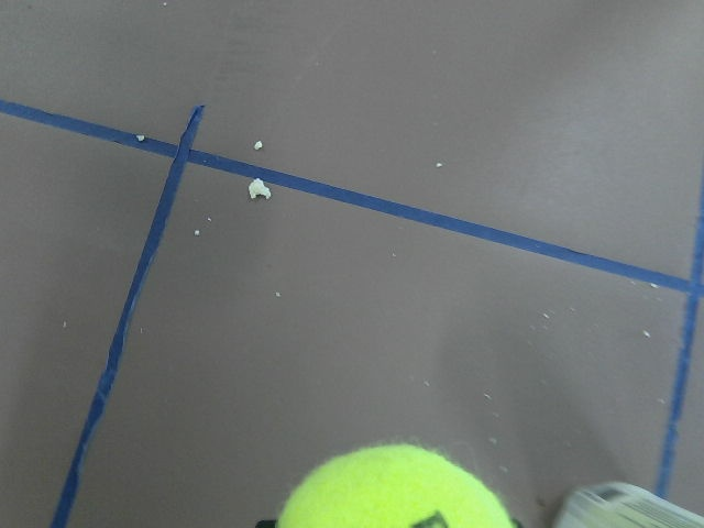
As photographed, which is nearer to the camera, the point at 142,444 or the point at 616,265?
the point at 142,444

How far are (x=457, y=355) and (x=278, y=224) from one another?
16.1 cm

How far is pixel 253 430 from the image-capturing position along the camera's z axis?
352 millimetres

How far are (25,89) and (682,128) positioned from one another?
50.7 centimetres

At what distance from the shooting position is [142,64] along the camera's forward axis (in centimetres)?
38.3

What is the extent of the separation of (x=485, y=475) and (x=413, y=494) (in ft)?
0.777

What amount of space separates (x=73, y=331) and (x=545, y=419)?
1.111ft

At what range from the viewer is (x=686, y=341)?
0.383 metres

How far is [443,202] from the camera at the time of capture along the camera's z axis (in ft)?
1.264

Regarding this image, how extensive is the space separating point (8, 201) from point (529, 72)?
40.3cm

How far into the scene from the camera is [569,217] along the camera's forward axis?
39.1cm

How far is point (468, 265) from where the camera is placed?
38.0 cm

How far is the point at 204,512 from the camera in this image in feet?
1.126

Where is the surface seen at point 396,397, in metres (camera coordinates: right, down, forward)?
(0.032, 0.093, 0.362)

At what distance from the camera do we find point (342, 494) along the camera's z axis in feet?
0.505

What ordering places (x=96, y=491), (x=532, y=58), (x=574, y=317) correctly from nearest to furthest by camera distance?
1. (x=96, y=491)
2. (x=574, y=317)
3. (x=532, y=58)

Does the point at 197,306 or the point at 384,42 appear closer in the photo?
the point at 197,306

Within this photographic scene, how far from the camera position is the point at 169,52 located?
386mm

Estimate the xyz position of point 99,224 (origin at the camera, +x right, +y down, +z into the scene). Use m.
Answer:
(-0.180, -0.029, 0.365)

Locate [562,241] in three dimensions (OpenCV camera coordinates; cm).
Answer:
(16.0, -1.9, 38.8)

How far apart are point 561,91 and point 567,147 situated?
47mm

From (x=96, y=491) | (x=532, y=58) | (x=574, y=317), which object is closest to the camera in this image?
(x=96, y=491)

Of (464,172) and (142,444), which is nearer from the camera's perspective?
(142,444)
